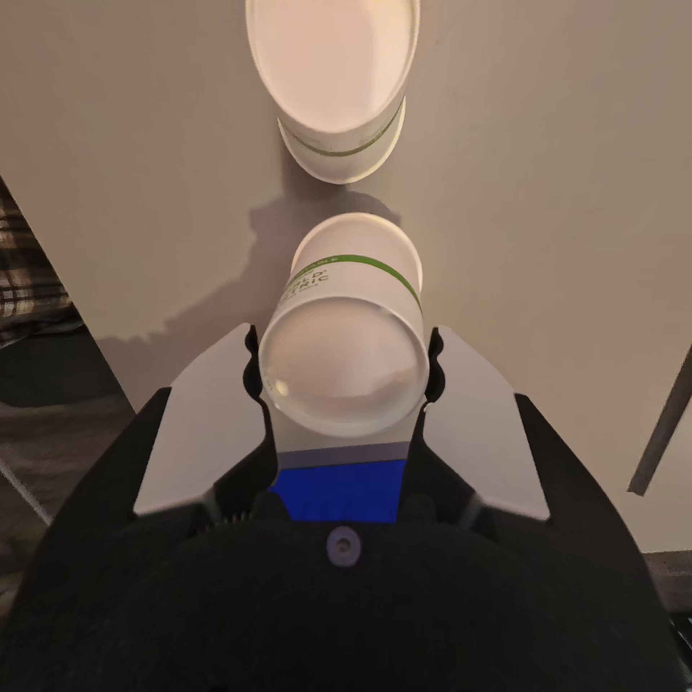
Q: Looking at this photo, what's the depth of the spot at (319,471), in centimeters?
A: About 35.2 cm
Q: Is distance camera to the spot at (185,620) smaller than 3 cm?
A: Nope
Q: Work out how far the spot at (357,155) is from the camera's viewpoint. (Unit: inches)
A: About 6.3 in
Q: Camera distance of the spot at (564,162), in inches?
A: About 8.5 in
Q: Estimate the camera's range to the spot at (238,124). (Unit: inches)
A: About 8.2 in
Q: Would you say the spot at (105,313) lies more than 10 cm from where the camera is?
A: Yep
